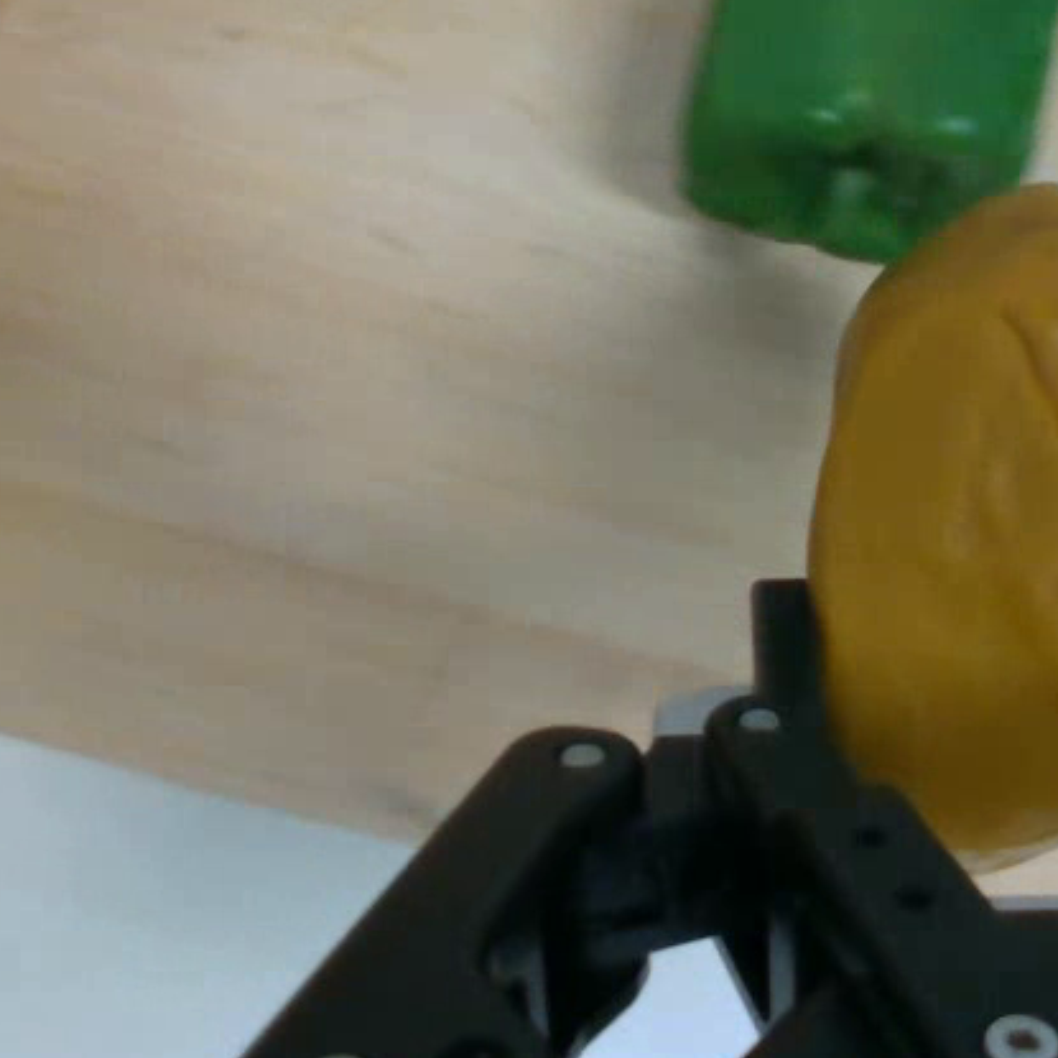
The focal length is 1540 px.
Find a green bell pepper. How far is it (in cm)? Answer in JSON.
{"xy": [880, 47], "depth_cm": 24.9}
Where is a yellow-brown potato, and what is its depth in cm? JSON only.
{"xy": [1018, 544], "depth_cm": 16.9}
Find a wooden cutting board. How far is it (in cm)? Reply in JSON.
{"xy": [304, 381], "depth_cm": 29.4}
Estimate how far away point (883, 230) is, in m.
0.269
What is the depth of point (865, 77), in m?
0.248
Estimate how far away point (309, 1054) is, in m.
0.100
